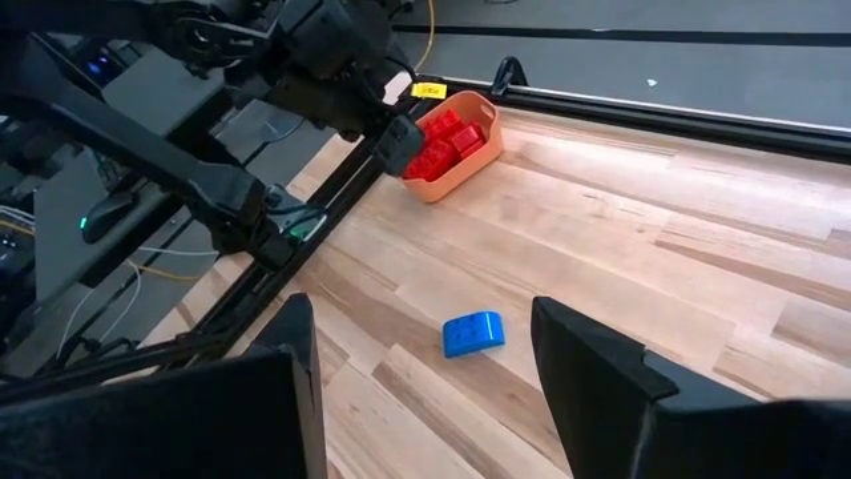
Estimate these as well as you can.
To pick up the small blue block near (x=474, y=333), how wide is it across? 0.035m
The small blue block near (x=474, y=333), length end to end? 0.060m
What is the distance between the camera and the orange tray near (x=468, y=104)? 0.600m
